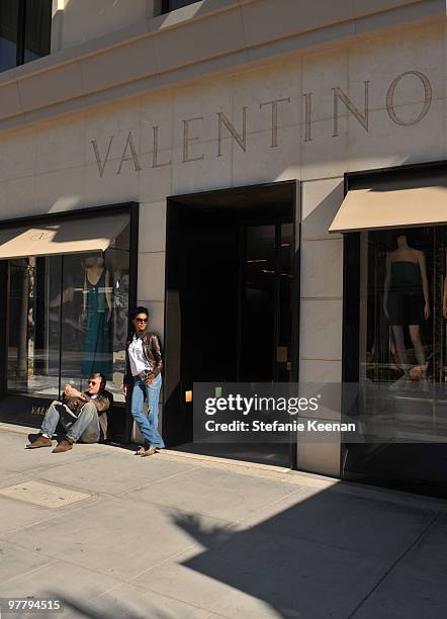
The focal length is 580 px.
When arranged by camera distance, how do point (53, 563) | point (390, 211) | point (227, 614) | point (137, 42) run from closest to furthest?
1. point (227, 614)
2. point (53, 563)
3. point (390, 211)
4. point (137, 42)

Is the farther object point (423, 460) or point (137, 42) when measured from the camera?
point (137, 42)

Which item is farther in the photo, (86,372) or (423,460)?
(86,372)

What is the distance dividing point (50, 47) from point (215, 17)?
4057 mm

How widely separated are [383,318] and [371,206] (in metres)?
1.41

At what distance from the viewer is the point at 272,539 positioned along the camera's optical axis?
4742 mm

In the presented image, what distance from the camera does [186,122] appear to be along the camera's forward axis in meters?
7.83

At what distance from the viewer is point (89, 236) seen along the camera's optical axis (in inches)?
333

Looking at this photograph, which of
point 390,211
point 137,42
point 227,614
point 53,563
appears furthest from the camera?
point 137,42

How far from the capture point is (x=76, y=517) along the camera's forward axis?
5234 millimetres

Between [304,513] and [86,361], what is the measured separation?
5.02 meters

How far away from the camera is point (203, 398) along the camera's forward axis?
339 inches

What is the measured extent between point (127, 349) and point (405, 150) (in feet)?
14.1

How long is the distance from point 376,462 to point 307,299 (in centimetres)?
199

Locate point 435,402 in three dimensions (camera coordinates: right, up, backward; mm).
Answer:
(2414, -1054, -6570)

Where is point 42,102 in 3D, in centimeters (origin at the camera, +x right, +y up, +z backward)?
(-290, 332, -925)

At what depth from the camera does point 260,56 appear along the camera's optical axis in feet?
23.3

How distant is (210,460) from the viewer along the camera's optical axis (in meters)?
7.39

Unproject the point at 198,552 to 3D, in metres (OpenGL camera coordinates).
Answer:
(-0.19, -1.88, -4.46)

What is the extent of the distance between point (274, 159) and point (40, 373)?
564cm

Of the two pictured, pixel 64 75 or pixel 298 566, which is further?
pixel 64 75

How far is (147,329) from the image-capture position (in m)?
8.12

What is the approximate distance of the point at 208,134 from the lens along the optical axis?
7621 millimetres
